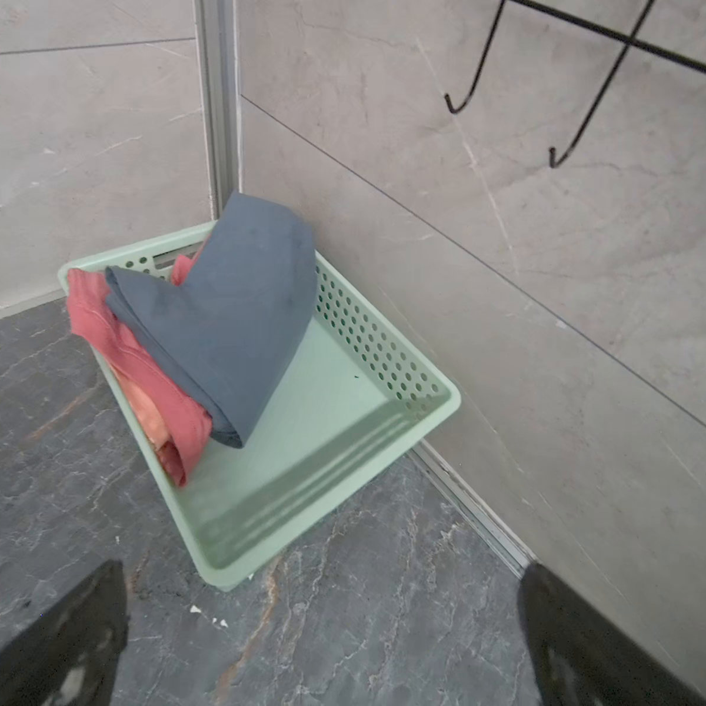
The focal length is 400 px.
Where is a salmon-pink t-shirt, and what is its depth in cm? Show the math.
Pixel: (145, 372)
Opposite edges: (71, 270), (198, 460)
Apparent size = sqrt((198 - 71)^2 + (460 - 270)^2) = 229 px
Actual size: about 19.0 cm
Distance from the camera = focal length * actual size / apparent size = 400 * 19.0 / 229 = 33.2 cm
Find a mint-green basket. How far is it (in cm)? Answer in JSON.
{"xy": [448, 400], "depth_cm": 35.5}
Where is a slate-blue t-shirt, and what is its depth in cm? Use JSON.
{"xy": [225, 318], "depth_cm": 34.8}
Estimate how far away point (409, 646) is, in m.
0.311
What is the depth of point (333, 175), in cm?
42.0
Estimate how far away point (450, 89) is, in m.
0.290
